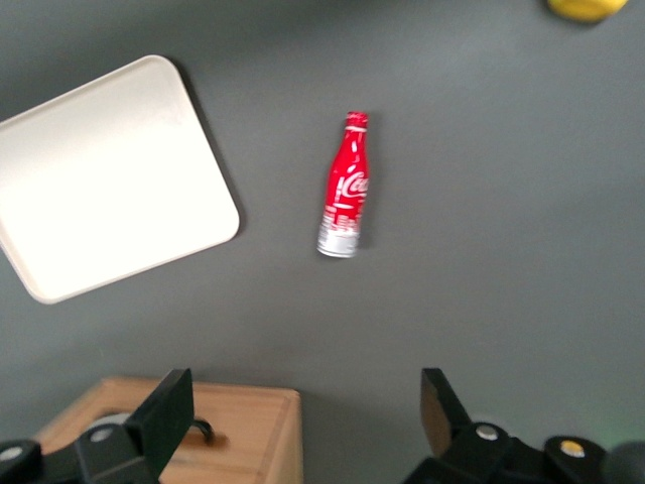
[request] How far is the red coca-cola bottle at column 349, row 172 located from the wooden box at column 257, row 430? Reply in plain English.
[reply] About 376 millimeters.
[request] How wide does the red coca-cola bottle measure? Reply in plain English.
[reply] roughly 49 millimeters
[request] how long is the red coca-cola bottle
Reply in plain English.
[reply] Somewhere around 183 millimeters.
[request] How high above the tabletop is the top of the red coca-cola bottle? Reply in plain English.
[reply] Its top is 48 millimeters up.
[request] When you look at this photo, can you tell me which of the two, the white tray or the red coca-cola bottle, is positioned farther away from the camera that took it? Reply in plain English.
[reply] The more distant is the white tray.
